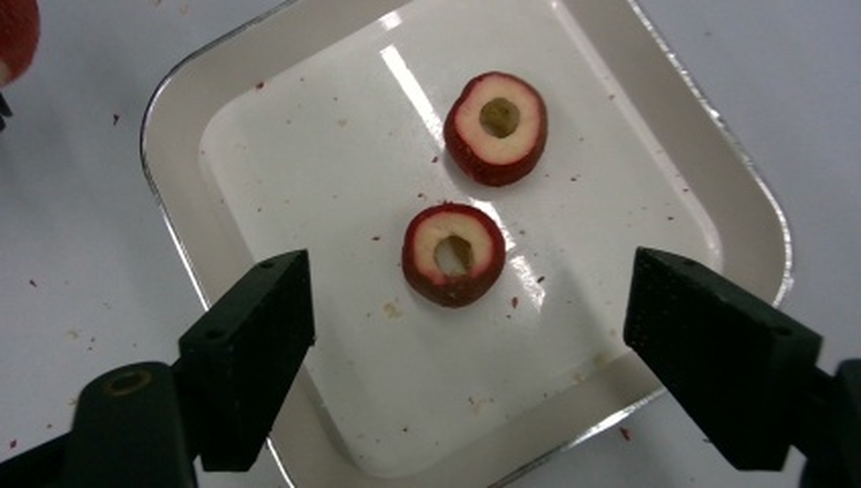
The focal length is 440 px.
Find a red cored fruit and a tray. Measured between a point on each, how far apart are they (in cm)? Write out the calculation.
Red cored fruit: pixel (494, 131), depth ~ 12.6 cm
Tray: pixel (297, 159), depth ~ 14.4 cm
Offset in the image plane ~ 6.2 cm
Depth offset = 14.4 - 12.6 = 1.8 cm
Total distance = sqrt(offset in the image plane**2 + depth offset**2) = sqrt(6.2**2 + 1.8**2) = 6.5 cm
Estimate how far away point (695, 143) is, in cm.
12.8
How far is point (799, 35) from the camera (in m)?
0.144
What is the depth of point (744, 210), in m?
0.124
